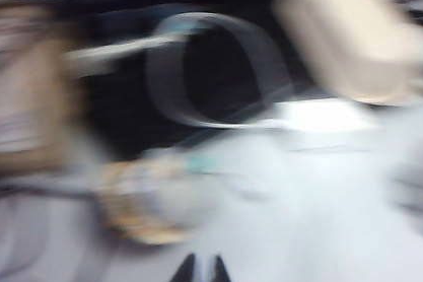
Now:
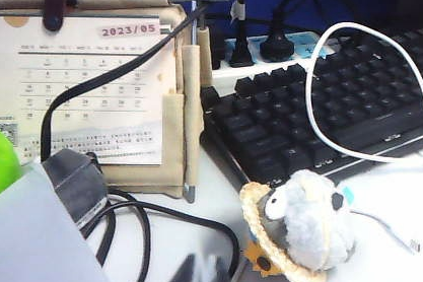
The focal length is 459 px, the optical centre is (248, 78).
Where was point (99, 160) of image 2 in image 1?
out of view
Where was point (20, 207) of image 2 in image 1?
out of view
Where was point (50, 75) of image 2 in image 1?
out of view
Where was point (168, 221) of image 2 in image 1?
[42, 199]
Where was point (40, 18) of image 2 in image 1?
out of view
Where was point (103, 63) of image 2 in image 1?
out of view
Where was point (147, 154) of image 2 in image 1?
[16, 142]
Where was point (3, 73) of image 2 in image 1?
out of view
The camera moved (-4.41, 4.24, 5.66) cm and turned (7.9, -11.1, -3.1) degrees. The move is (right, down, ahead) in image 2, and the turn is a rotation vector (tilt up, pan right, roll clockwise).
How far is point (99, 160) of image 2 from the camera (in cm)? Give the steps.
Match in image 1: out of view, so can't triangulate
Depth by eye ≈ 35.4 cm
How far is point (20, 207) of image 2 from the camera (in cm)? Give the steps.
Match in image 1: out of view, so can't triangulate
Depth by eye ≈ 27.6 cm
